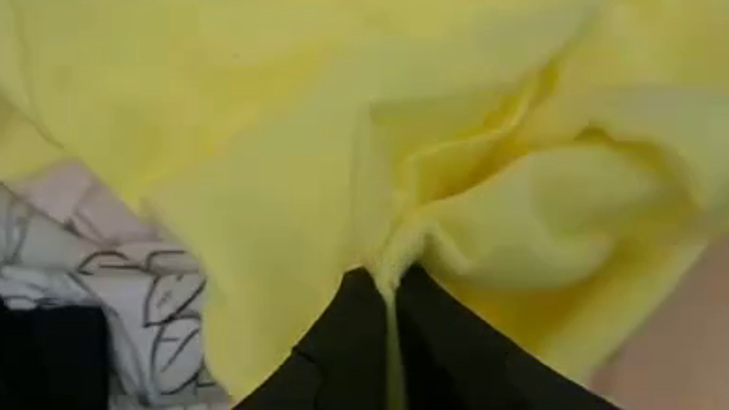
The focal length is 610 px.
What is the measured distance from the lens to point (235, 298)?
0.451 ft

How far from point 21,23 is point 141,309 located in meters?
0.11

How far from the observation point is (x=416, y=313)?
86mm

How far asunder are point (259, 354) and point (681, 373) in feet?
0.58

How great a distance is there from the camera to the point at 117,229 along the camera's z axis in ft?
0.76

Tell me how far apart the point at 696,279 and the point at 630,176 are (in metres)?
0.14

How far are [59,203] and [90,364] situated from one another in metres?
0.07

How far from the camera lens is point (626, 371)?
23.9cm

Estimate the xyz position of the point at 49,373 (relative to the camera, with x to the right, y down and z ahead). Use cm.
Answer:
(-12.1, 6.5, 22.5)

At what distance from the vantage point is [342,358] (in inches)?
2.81

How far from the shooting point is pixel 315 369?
2.69 inches

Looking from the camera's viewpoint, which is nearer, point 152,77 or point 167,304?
point 152,77

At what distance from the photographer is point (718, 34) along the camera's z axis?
6.23 inches

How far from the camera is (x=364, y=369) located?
7.0cm

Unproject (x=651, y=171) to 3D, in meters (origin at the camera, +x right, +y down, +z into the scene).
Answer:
(0.056, -0.007, 0.123)

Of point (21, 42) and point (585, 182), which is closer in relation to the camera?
point (585, 182)

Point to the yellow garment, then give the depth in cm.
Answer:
[441, 238], 11.6 cm

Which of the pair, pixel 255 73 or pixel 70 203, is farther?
pixel 70 203
